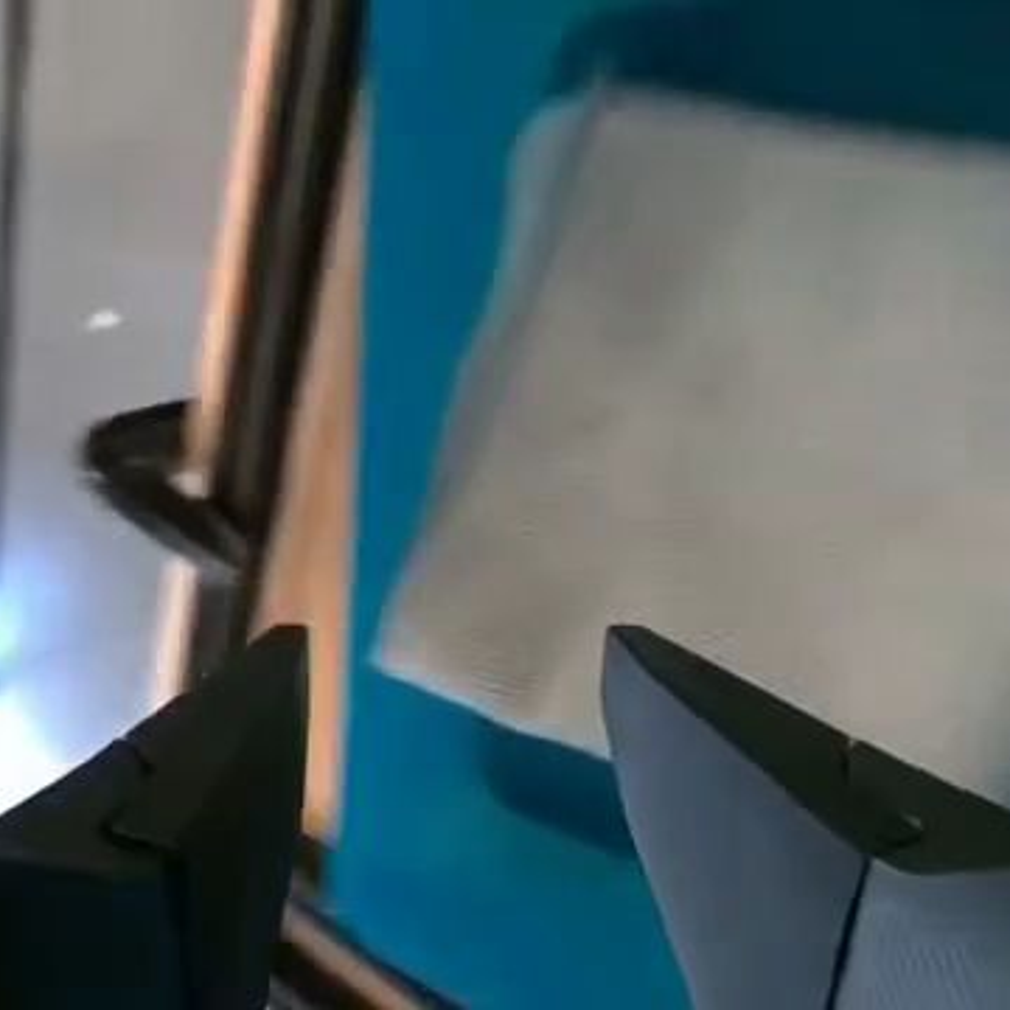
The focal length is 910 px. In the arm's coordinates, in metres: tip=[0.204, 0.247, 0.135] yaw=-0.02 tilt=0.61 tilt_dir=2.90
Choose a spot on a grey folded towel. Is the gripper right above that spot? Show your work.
Grey folded towel: at (829, 481)
Spot straight below the gripper: (735, 497)
Error right in the picture ≈ 0.018 m
Error up in the picture ≈ 0.004 m
Picture right, in the arm's axes = (cos(yaw), sin(yaw)) = (cos(-0.02), sin(-0.02)) = (1.000, -0.020)
Picture up, in the arm's axes = (-sin(yaw), cos(yaw)) = (0.020, 1.000)
Move = error right * picture right + error up * picture up = 0.018 * (1.000, -0.020) + 0.004 * (0.020, 1.000) = (0.018, 0.004) m
Goal = tip + move = (0.204, 0.247) + (0.018, 0.004) = (0.222, 0.251) m
Length of the move = sqrt(0.018^2 + 0.004^2) = 0.018 m
Lined up (within 0.02 m)? 0.018 < 0.02, so yes
